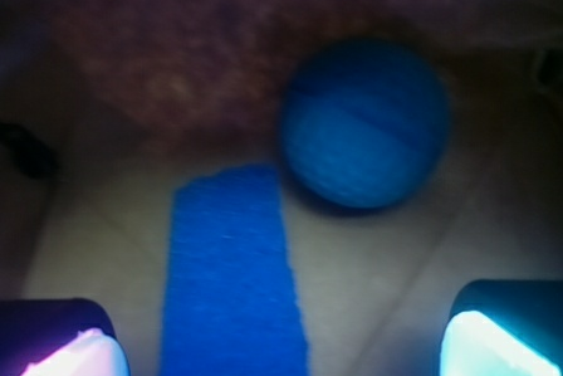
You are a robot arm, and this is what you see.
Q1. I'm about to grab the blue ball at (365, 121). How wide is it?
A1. 3.8 cm.

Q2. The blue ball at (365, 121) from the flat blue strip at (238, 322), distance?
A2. 4.9 cm.

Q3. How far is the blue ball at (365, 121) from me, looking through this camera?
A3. 8.8 cm.

